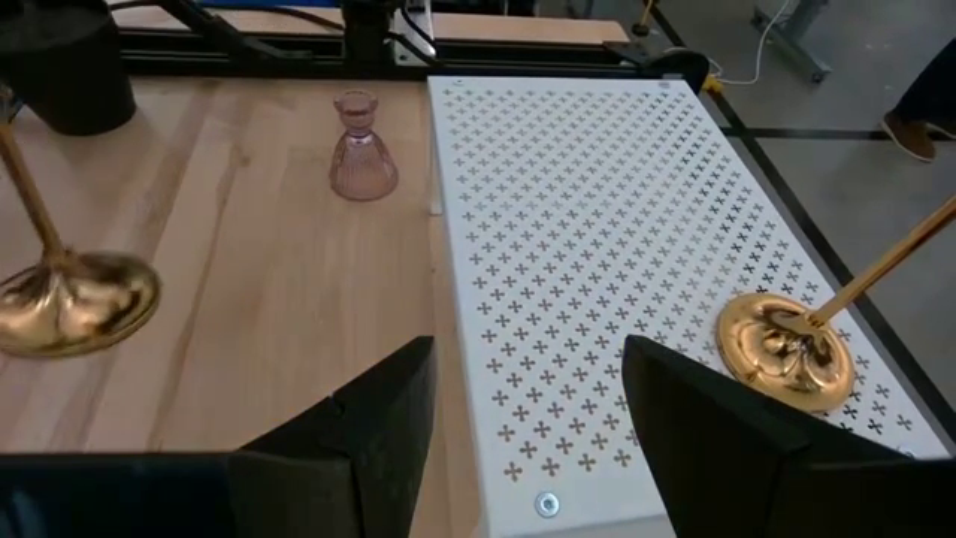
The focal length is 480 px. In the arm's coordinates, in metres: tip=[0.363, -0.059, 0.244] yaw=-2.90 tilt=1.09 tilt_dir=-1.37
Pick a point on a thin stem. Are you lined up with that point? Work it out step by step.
Thin stem: pixel (894, 256)
Where the gripper would land, going straight down: (485, 500)
Offset right in the image: about 0.153 m
Offset up in the image: about 0.070 m
Image right, in the arm's axes = (cos(yaw), sin(yaw)) = (cos(-2.90), sin(-2.90)) = (-0.971, -0.239)
Image up, in the arm's axes = (-sin(yaw), cos(yaw)) = (0.239, -0.971)
Move = offset right * image right + offset up * image up = 0.153 * (-0.971, -0.239) + 0.070 * (0.239, -0.971) = (-0.132, -0.105) m
Goal = tip + move = (0.363, -0.059) + (-0.132, -0.105) = (0.231, -0.164) m
Distance to move = sqrt((-0.132)^2 + (-0.105)^2) = 0.169 m
Lined up (within 0.02 m)? 0.169 >= 0.02, so no
